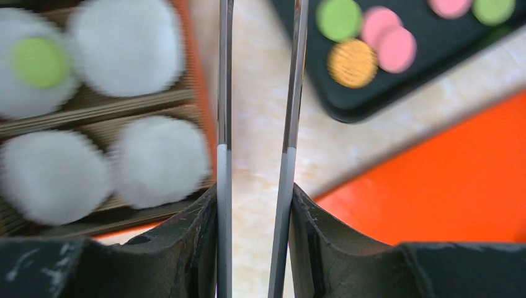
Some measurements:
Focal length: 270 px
Q1. So, the black tray at (450, 38) or the orange cookie at (351, 59), which would you say is farther from the gripper's fingertips?
a: the orange cookie b: the black tray
A1. b

Q2. Is the black tray at (450, 38) on the right-hand or left-hand side of the green cookie at (338, 12) in this picture?
a: left b: right
A2. b

Q3. To move the green cookie at (338, 12) onto the spot where the pink cookie at (397, 41) is, which way and how far in camera left/right, up/down and forward/back?
a: 6 cm to the left; 3 cm down; 1 cm forward b: 6 cm to the right; 3 cm up; 1 cm forward c: 6 cm to the right; 3 cm down; 1 cm forward d: 6 cm to the left; 3 cm up; 1 cm forward
A3. c

